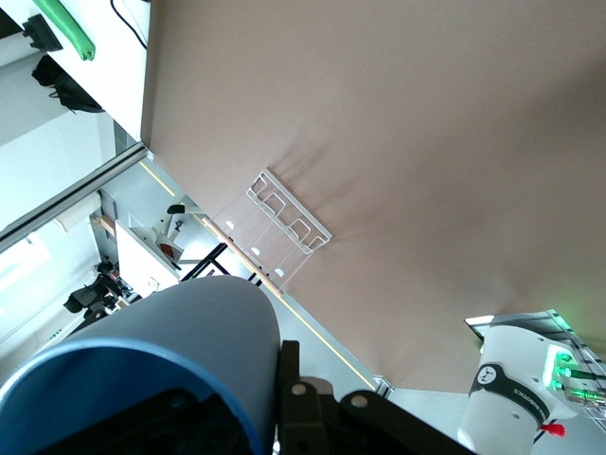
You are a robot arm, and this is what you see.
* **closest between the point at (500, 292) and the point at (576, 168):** The point at (576, 168).
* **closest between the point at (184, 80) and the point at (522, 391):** The point at (522, 391).
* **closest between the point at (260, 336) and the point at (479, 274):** The point at (260, 336).
